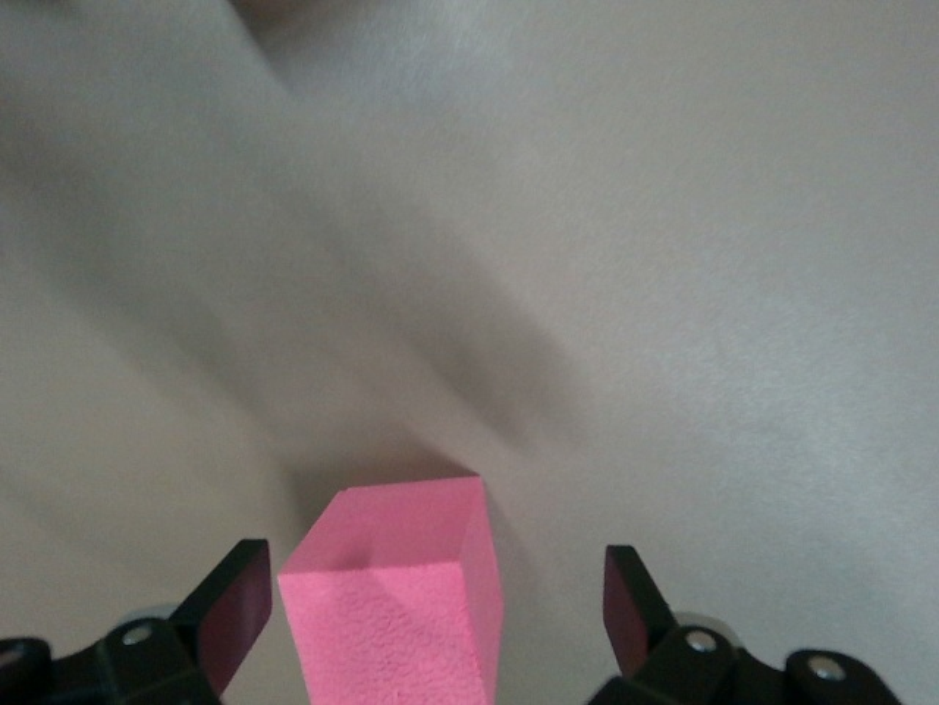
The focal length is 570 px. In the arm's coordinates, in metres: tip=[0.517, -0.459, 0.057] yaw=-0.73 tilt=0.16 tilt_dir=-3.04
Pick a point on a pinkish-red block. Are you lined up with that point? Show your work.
Pinkish-red block: at (396, 602)
Going straight down, the gripper lands at: (443, 556)
Error right in the image: about -0.013 m
Error up in the image: about -0.013 m
Image right, in the arm's axes = (cos(yaw), sin(yaw)) = (cos(-0.73), sin(-0.73)) = (0.745, -0.667)
Image up, in the arm's axes = (-sin(yaw), cos(yaw)) = (0.667, 0.745)
Move = error right * image right + error up * image up = -0.013 * (0.745, -0.667) + (-0.013) * (0.667, 0.745) = (-0.018, -0.001) m
Goal = tip + move = (0.517, -0.459) + (-0.018, -0.001) = (0.499, -0.460) m
Length of the move = sqrt((-0.018)^2 + (-0.001)^2) = 0.018 m
Lined up (within 0.02 m)? 0.018 < 0.02, so yes
